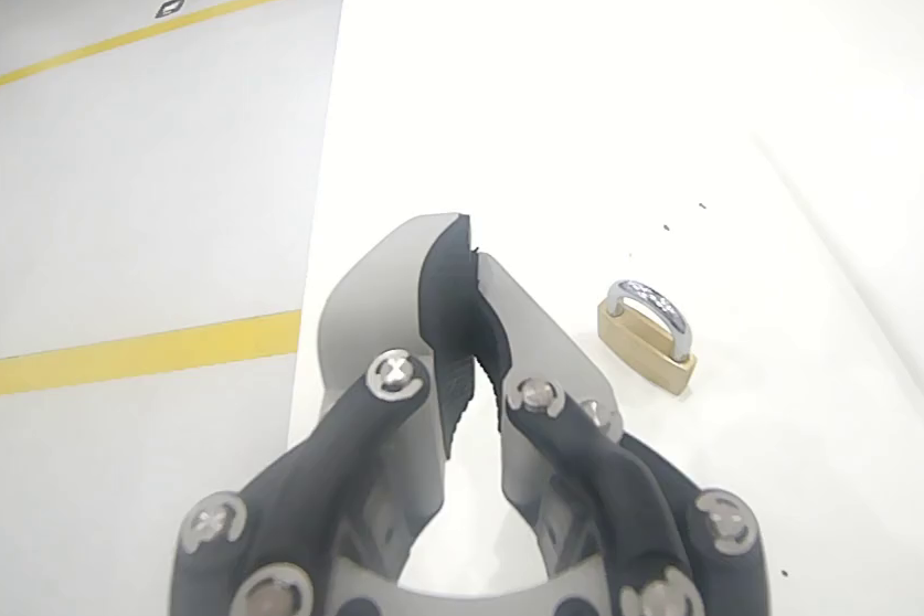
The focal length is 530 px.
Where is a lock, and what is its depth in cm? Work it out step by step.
Pixel: (647, 340)
Edges: (600, 301), (696, 364)
Size in the image = √((696 − 600)² + (364 − 301)²) = 115 px
Real size ≈ 4.5 cm
Distance = focal length × real size ÷ size in the image = 530 × 4.5 ÷ 115 = 20.7 cm
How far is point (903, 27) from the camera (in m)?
0.311
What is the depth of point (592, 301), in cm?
26.1
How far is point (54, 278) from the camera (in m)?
1.364
